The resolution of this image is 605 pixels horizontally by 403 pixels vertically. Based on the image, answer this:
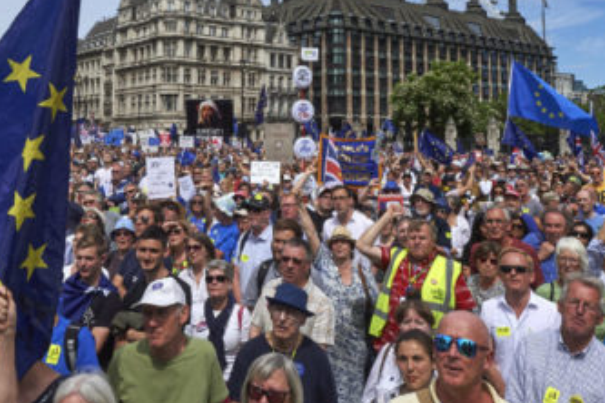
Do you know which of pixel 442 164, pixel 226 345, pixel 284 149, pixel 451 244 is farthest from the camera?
pixel 284 149

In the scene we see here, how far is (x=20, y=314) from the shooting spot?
10.9 feet

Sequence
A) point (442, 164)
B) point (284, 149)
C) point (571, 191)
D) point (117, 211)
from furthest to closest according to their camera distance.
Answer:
1. point (284, 149)
2. point (442, 164)
3. point (571, 191)
4. point (117, 211)

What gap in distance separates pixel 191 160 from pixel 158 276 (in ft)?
63.7

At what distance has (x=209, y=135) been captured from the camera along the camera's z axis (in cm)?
6224

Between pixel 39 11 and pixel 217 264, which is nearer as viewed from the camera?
pixel 39 11

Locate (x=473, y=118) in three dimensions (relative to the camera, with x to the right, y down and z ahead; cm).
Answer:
(1739, -846, 7337)

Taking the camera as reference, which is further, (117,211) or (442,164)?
(442,164)

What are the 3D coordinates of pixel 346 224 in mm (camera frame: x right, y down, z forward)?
(473, 252, 7783)

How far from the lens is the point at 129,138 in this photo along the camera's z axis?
46.1 meters

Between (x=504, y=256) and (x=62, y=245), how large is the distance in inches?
124

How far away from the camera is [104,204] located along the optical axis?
460 inches

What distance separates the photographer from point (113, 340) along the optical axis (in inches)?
190

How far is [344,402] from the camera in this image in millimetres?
5539

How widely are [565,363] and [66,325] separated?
3.17 meters

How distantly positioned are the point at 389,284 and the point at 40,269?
3116mm

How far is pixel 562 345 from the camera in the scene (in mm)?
4129

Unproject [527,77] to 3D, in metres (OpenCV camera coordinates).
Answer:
(4.51, -2.50, 14.52)

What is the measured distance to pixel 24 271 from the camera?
3.40 metres

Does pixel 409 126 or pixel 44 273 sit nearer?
pixel 44 273

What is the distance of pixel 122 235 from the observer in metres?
7.57

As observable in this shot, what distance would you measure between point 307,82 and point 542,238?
1971 cm

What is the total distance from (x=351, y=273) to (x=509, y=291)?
1.36 meters
